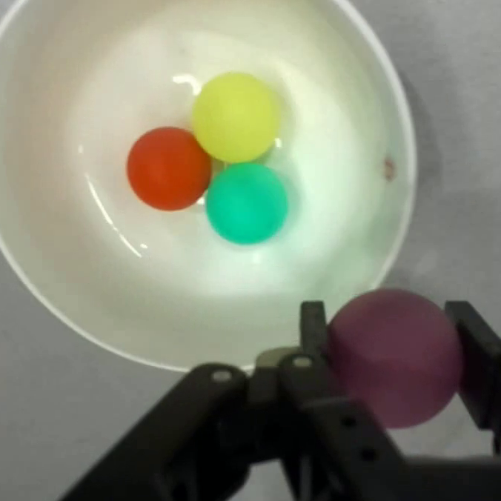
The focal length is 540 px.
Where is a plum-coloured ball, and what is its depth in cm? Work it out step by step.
Pixel: (396, 365)
Edge pixels: (348, 304), (447, 404)
Size in the image = √((447 − 348)² + (404 − 304)²) = 141 px
Physical size ≈ 3.8 cm
Distance from the camera = focal length × physical size / size in the image = 540 × 3.8 / 141 = 14.6 cm
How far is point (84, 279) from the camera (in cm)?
25.8
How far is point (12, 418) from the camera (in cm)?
37.1
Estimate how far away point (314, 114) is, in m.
0.253
